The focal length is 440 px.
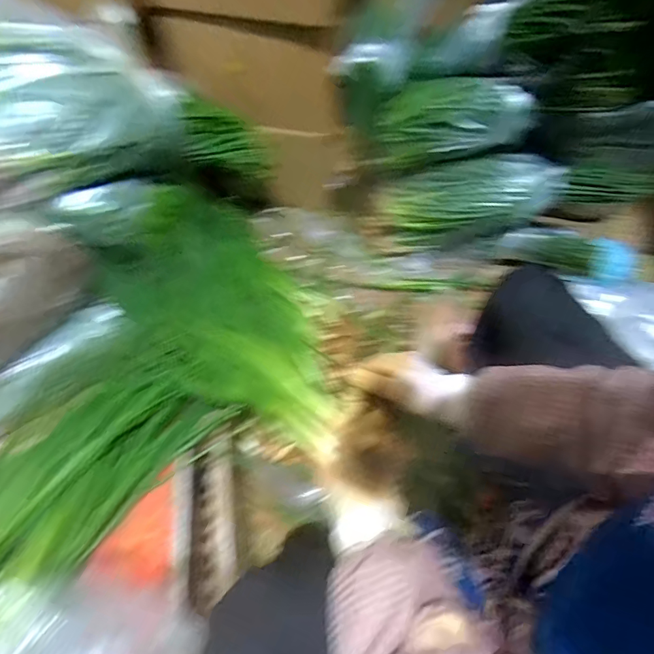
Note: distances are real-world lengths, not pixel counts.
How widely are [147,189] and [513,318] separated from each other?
73.0 cm

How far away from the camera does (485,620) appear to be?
381 mm

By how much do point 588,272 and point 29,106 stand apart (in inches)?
44.08

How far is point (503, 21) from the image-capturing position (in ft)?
2.274

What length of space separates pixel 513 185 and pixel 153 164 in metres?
0.709

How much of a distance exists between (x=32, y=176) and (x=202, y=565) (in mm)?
698

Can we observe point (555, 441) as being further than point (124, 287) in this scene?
No

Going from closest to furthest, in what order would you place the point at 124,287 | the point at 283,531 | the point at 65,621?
1. the point at 65,621
2. the point at 283,531
3. the point at 124,287

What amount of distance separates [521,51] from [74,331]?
36.68 inches

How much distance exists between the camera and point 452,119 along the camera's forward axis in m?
0.818

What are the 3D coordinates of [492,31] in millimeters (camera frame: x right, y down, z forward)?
(277, -493, 716)

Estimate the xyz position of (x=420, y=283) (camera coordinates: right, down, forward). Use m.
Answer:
(0.211, -0.099, 0.987)

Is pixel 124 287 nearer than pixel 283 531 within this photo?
No

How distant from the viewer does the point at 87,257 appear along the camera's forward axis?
2.728ft

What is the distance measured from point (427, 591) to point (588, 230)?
1.055 metres

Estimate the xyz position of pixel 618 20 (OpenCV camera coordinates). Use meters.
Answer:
(0.393, -0.413, 0.570)

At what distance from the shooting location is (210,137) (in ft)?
2.907

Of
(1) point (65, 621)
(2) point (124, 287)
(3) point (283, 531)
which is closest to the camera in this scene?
(1) point (65, 621)

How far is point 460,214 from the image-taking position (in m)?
0.896

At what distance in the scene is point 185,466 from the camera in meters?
0.600

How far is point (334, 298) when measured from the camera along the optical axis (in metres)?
1.001

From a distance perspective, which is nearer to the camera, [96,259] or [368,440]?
[368,440]

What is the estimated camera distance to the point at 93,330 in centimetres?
90.3
